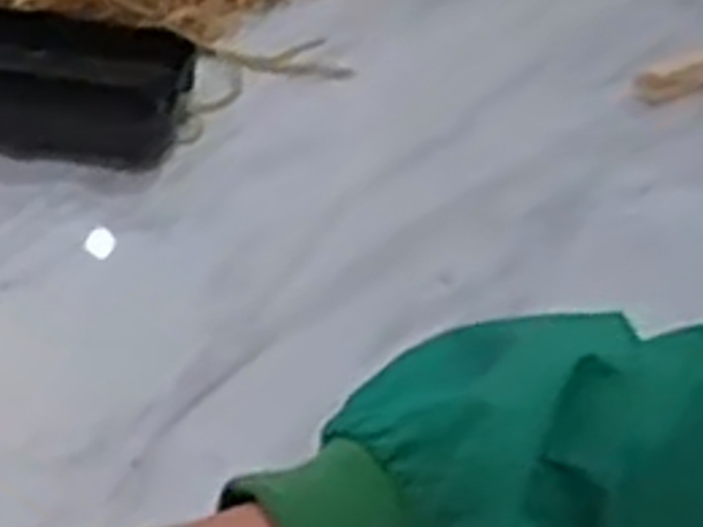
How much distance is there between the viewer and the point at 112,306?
54.9 cm

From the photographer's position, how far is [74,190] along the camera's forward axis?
0.588 meters

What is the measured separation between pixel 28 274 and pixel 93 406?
0.058 metres

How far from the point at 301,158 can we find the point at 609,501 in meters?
0.234

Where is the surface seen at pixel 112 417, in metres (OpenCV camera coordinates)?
(-0.074, 0.048, 0.520)

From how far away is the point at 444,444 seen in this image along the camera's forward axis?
1.327ft

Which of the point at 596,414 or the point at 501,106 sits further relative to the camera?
the point at 501,106

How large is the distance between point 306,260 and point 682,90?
0.550ft

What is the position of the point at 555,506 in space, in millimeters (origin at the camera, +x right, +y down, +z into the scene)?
(51, 60, 420)

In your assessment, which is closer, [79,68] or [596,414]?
[596,414]

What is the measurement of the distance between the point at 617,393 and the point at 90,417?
0.589 ft

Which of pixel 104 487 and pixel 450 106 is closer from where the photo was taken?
pixel 104 487

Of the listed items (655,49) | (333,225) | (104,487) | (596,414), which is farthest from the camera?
(655,49)

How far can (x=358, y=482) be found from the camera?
0.412 meters

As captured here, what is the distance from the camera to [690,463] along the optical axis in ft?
1.381

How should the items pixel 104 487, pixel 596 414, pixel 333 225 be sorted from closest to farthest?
pixel 596 414
pixel 104 487
pixel 333 225

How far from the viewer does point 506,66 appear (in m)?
0.662

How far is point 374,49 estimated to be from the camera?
65.2 centimetres

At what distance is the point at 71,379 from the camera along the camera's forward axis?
52.6cm

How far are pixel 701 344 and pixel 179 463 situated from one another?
0.163 metres

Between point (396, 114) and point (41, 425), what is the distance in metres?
0.198

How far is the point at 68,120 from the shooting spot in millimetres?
608

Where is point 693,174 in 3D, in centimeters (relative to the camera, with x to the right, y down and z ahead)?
(12.6, -3.3, 62.8)
